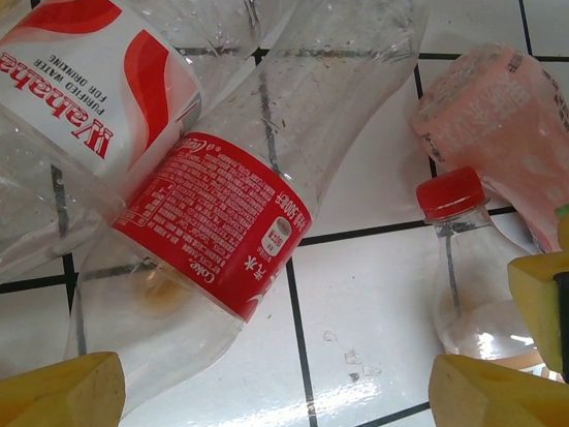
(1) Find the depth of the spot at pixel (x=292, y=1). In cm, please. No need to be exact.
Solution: It's roughly 22 centimetres from the lens.
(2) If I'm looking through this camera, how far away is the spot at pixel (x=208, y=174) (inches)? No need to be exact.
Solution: Around 5 inches.
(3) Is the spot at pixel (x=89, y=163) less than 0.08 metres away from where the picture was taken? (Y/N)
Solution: N
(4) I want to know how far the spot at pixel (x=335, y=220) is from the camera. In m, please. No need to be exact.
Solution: The depth is 0.22 metres.
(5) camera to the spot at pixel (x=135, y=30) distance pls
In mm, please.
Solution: 128 millimetres, roughly.
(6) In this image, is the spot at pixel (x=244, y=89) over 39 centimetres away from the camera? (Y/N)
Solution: N
